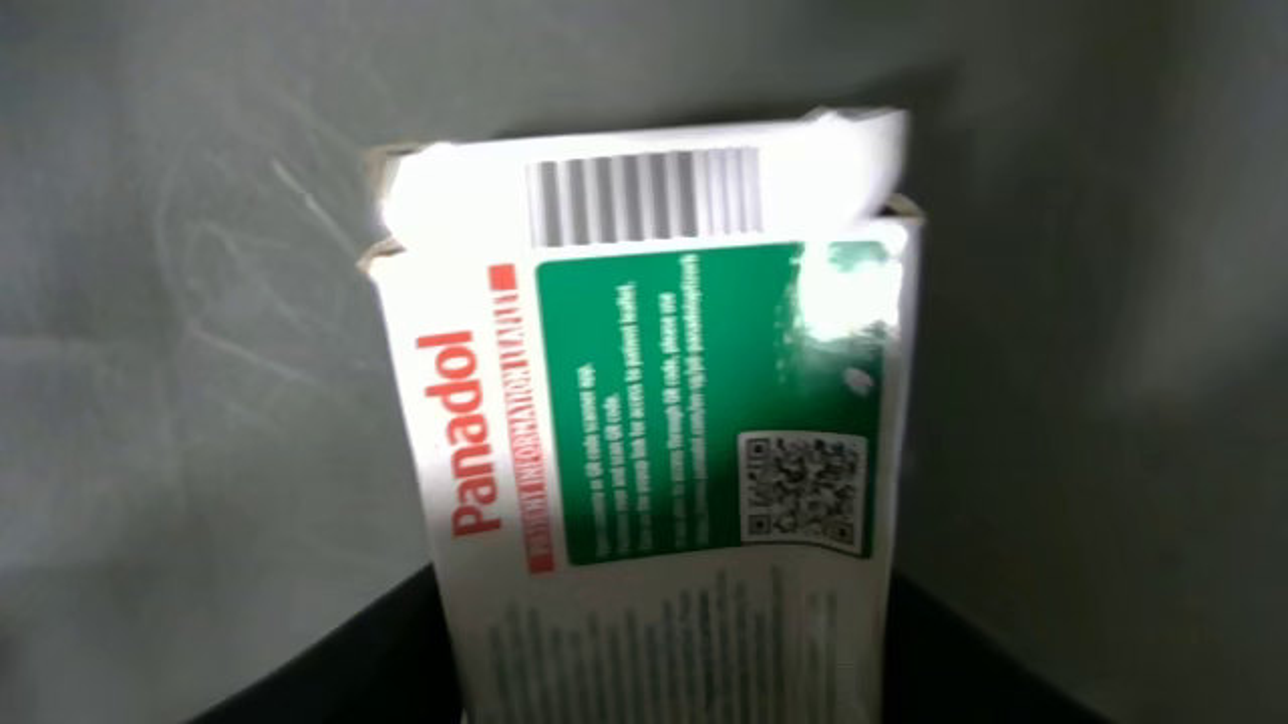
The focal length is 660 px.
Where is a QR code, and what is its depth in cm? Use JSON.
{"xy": [801, 469], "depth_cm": 7.0}
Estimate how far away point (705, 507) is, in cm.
7.0
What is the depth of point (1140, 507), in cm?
10.5
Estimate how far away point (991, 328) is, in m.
0.092
